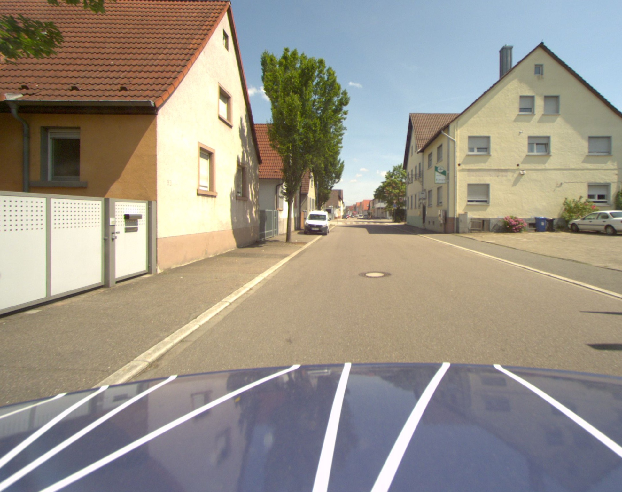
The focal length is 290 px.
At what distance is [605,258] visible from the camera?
29.6ft

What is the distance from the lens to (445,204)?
21170 mm

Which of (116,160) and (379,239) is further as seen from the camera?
(379,239)

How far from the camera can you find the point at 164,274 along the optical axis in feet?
26.4

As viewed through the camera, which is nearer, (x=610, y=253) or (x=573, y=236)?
(x=610, y=253)

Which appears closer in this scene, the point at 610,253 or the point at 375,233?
the point at 610,253

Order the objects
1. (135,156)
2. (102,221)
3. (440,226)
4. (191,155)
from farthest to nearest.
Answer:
(440,226)
(191,155)
(135,156)
(102,221)

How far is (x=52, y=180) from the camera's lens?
787 centimetres

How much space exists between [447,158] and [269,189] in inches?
531

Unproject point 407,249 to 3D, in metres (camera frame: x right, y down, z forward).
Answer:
(4.39, 0.17, 12.64)

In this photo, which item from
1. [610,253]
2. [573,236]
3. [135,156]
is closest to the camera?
[135,156]

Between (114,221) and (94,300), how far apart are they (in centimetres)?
155

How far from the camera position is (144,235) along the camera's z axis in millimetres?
7397

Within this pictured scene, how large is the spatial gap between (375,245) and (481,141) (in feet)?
43.0

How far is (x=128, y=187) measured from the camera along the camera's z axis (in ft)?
24.7

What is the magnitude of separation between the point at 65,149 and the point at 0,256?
4386 mm

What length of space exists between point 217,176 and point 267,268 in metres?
4.01

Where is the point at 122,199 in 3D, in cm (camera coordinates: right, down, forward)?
(-442, -116, 757)

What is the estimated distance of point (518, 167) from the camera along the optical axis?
62.2 feet

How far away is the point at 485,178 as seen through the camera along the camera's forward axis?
19486 millimetres

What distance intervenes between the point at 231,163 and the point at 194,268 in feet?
15.2

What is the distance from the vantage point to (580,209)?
17773 mm

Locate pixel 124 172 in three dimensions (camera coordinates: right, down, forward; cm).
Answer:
(-437, -179, 747)
